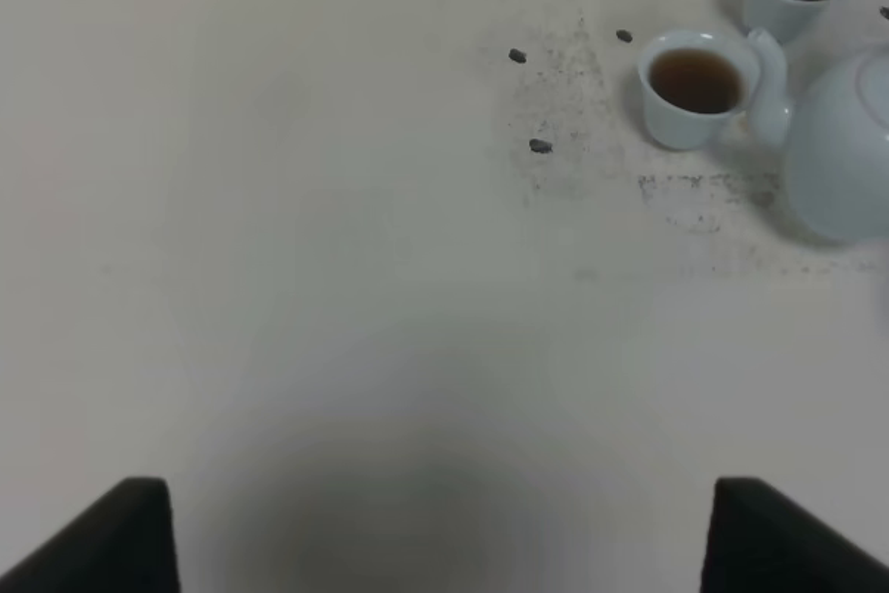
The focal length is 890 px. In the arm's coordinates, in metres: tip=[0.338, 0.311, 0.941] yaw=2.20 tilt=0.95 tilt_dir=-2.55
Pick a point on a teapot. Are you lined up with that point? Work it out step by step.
Teapot: pixel (832, 134)
Where the gripper would land, going straight down: below the picture
Gap right in the picture ≈ 0.160 m
Gap up in the picture ≈ 0.189 m
Picture right, in the arm's axes = (cos(yaw), sin(yaw)) = (cos(2.20), sin(2.20)) = (-0.589, 0.808)
Picture up, in the arm's axes = (-sin(yaw), cos(yaw)) = (-0.808, -0.589)
Move = gap right · picture right + gap up · picture up = 0.160 · (-0.589, 0.808) + 0.189 · (-0.808, -0.589) = (-0.247, 0.018) m
Target = tip + move = (0.338, 0.311) + (-0.247, 0.018) = (0.091, 0.329) m
Length of the move = √((-0.247)² + 0.018²) = 0.248 m
Lined up (within 0.02 m)? 0.248 ≥ 0.02, so no
